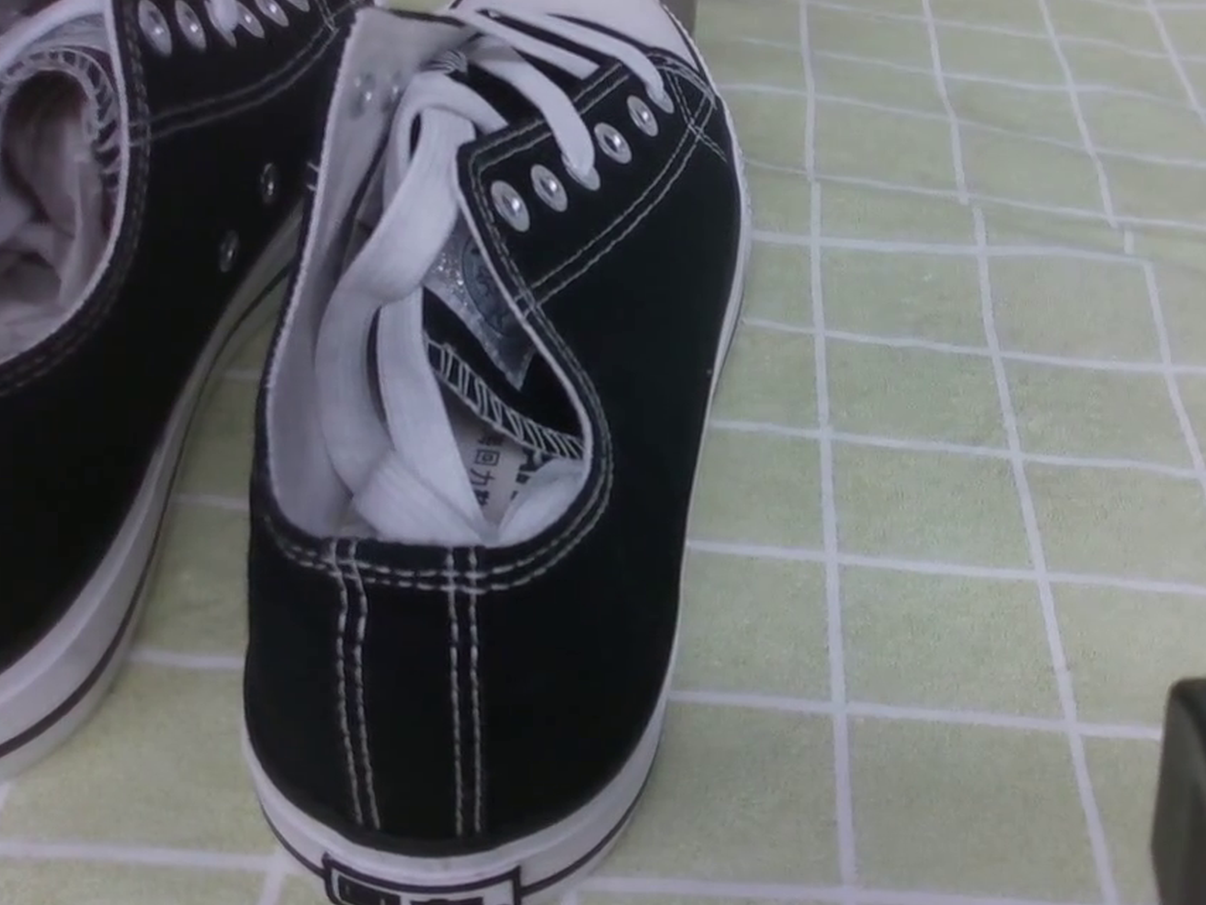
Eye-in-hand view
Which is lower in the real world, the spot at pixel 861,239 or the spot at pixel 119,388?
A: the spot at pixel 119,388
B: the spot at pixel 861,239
B
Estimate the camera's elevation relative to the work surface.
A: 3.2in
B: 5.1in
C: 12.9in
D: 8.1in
D
